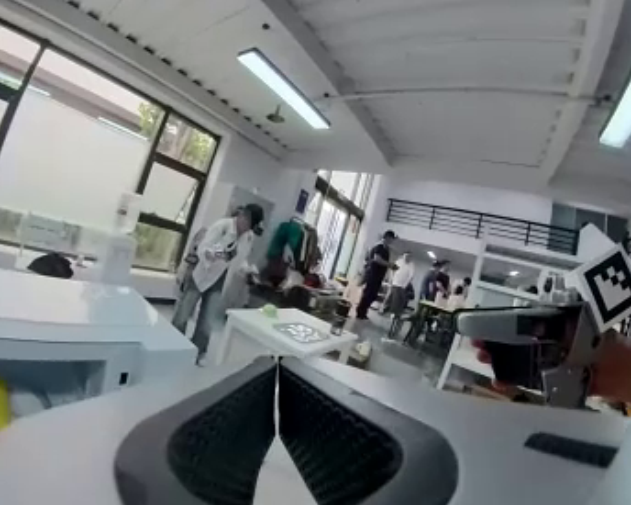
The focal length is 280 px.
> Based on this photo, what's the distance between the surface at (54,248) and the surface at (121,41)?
233.8 cm
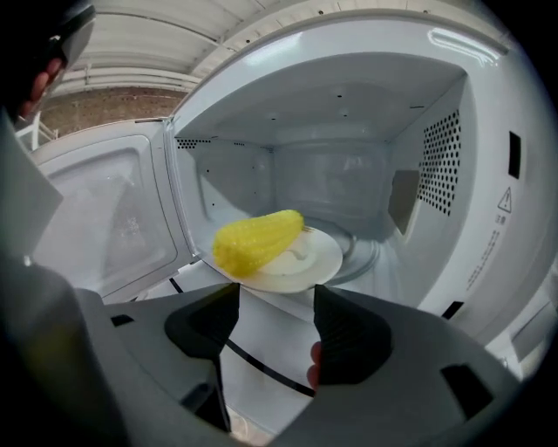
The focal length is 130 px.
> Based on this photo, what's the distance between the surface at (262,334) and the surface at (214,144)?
29.0 cm
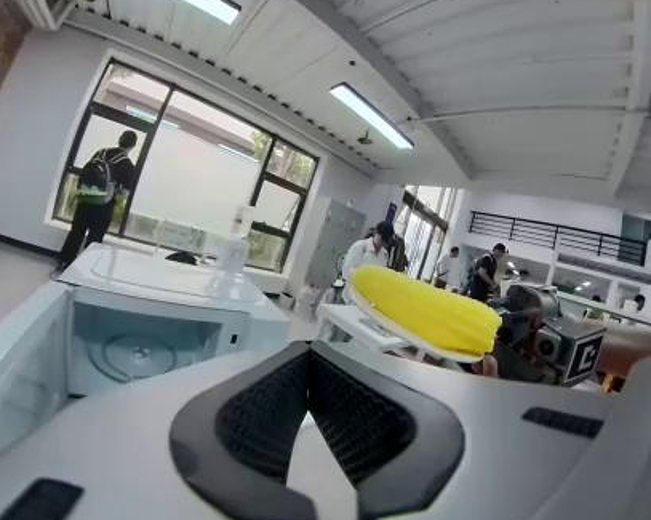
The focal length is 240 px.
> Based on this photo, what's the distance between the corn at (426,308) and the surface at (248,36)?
281.5 cm
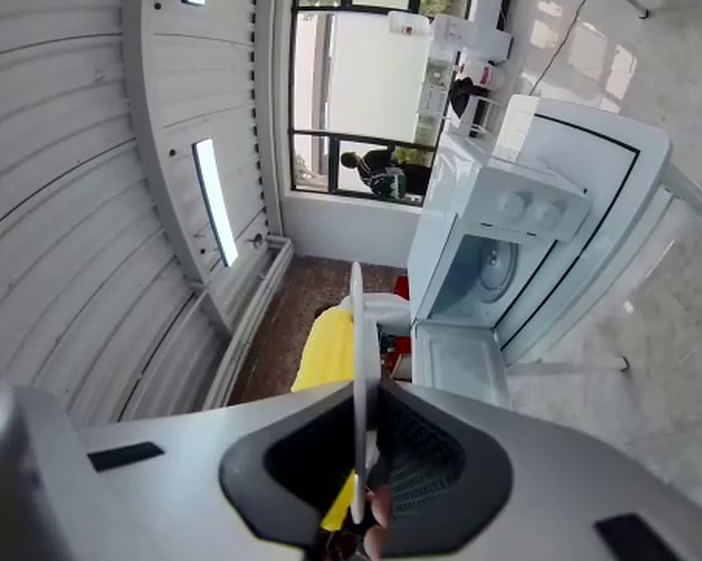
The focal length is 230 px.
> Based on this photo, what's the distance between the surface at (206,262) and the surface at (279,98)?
231.9 cm
